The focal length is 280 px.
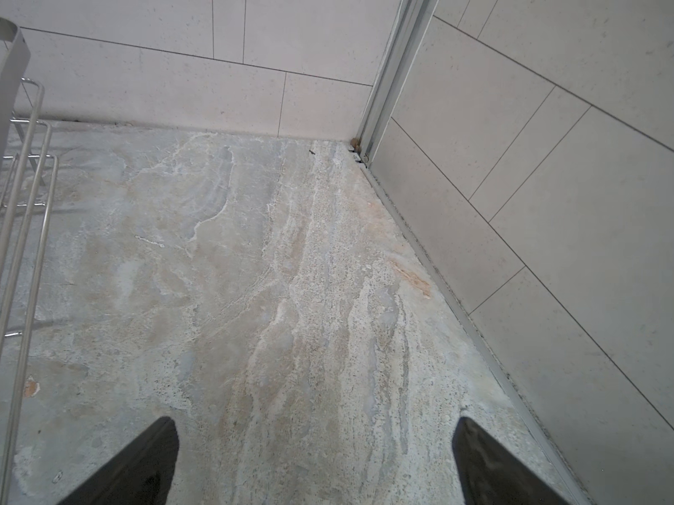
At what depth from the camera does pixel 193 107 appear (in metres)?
0.390

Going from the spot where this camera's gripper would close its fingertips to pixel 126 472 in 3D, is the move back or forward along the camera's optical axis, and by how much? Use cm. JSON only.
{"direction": "back", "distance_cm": 2.8}

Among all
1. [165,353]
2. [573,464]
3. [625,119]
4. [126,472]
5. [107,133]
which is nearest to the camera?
[126,472]

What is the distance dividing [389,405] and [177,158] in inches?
13.12

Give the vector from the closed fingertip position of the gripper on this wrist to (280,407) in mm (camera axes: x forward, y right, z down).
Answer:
(96, -28, 44)

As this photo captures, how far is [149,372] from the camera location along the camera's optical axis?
173 mm

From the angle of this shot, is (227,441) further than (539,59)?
No

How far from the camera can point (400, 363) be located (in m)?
0.241

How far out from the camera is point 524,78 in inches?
12.29

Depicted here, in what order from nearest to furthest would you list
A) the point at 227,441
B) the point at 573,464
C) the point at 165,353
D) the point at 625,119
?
1. the point at 227,441
2. the point at 165,353
3. the point at 625,119
4. the point at 573,464

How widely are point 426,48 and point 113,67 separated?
15.70 inches

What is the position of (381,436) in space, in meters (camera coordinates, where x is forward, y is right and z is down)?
(0.197, 0.030, 0.122)

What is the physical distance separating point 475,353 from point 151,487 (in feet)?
0.897

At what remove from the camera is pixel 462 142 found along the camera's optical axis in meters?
0.375

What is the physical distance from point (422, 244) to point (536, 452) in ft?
0.847

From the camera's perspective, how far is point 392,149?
482mm

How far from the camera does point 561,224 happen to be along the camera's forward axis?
28.8 centimetres

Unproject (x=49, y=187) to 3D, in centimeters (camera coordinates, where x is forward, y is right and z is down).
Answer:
(24.3, -27.1, -5.8)

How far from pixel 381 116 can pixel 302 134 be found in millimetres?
132

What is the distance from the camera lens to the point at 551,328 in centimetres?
29.7

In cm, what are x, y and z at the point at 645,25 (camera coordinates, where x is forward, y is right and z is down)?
(24.4, 21.8, -15.2)

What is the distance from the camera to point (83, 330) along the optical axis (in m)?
0.176

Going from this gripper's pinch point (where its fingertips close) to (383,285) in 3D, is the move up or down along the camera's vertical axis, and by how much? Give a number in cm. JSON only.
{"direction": "up", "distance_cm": 2.3}

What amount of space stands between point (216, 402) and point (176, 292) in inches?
3.57

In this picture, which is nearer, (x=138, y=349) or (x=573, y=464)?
(x=138, y=349)

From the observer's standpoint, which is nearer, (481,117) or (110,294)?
(110,294)

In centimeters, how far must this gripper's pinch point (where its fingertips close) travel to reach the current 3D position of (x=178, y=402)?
12.5
